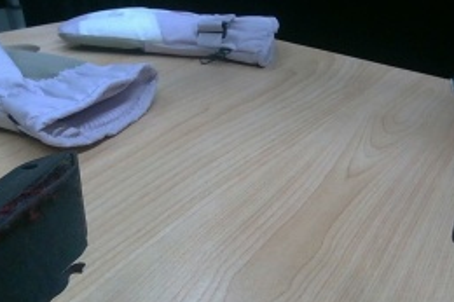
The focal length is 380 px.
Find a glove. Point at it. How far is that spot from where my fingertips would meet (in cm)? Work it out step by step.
Where the fingertips would meet: at (266, 179), depth ≈ 11.4 cm
Glove: at (165, 32), depth ≈ 40.7 cm
Ahead = object depth − fingertip depth = 40.7 − 11.4 = 29.3 cm
Right of the fingertips ≈ -8.4 cm
Down from the fingertips ≈ -13.8 cm
Distance = √(ahead² + right² + down²) = √(29.3² + (-8.4)² + (-13.8)²) = 33.5 cm
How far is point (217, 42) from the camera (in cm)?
40.2
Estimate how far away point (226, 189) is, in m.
0.221
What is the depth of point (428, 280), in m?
0.168
